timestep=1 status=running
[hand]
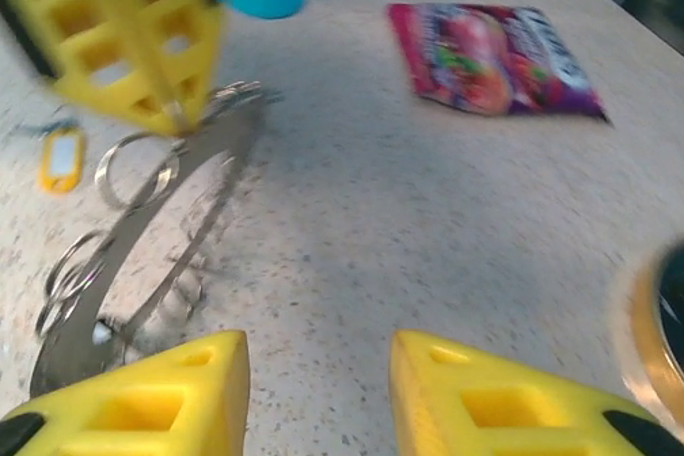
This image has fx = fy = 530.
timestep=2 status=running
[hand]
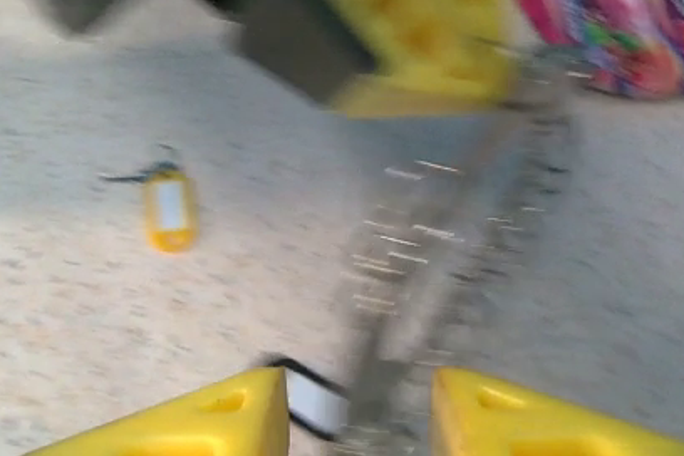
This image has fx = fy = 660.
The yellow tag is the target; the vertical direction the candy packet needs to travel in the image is down.
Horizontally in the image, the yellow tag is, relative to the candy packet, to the left.
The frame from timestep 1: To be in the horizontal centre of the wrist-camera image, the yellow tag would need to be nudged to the right.
